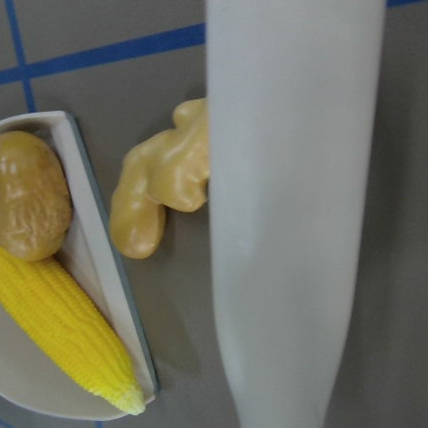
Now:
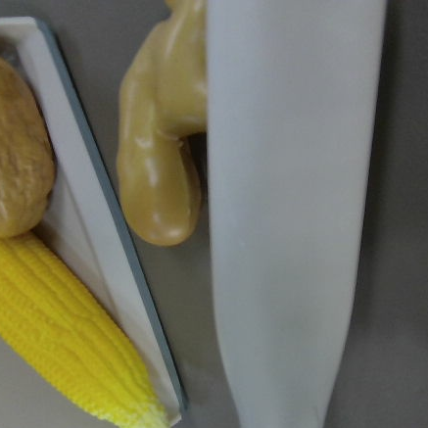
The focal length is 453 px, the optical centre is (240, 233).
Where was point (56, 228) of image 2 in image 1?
[70, 254]
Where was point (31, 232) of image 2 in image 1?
[52, 257]
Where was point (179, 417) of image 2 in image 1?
[153, 397]
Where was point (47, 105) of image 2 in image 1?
[69, 169]
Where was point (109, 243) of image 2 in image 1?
[107, 267]
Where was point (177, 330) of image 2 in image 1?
[153, 333]
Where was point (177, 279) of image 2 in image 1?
[154, 296]
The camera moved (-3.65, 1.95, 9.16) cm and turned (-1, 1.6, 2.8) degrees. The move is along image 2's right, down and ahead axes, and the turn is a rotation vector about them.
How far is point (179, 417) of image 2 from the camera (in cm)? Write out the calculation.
In image 1: (153, 397)
Lens distortion: small
Corrected for the turn = (153, 397) rotated by (1, -1.6, -2.8) degrees = (148, 393)
Shift in x = 148 - 179 = -31 px
Pixels from centre = 148 - 240 = -92 px
Depth = (focal length * move right - pixels from centre * move ahead) / shift = (453 * (-3.65) - (-92) * 9.16) / (-31) = (-1653.45 - (-842.72)) / (-31) = -810.73 / (-31) = 26.2 cm
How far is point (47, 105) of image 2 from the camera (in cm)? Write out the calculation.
In image 1: (69, 169)
Lens distortion: small
Corrected for the turn = (69, 169) rotated by (1, -1.6, -2.8) degrees = (51, 169)
Shift in y = 169 - 105 = 64 px
Pixels from centre = 169 - 233 = -64 px
Depth = (focal length * move down - pixels from centre * move ahead) / shift = (453 * 1.95 - (-64) * 9.16) / 64 = (883.35 - (-586.24)) / 64 = 1469.59 / 64 = 23.0 cm
